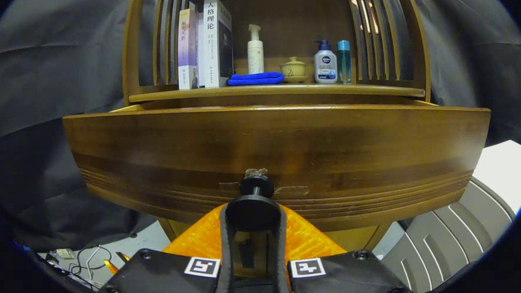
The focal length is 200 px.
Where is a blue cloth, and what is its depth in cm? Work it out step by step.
Pixel: (270, 77)
Edges: (228, 80), (283, 77)
Apparent span = sqrt((283 - 228)^2 + (80 - 77)^2) = 55 px
True span: about 13.0 cm
Distance = focal length * true span / apparent span = 200 * 13.0 / 55 = 47.3 cm
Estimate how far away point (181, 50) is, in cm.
40.4
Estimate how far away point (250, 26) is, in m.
0.466
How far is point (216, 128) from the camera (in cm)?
14.6
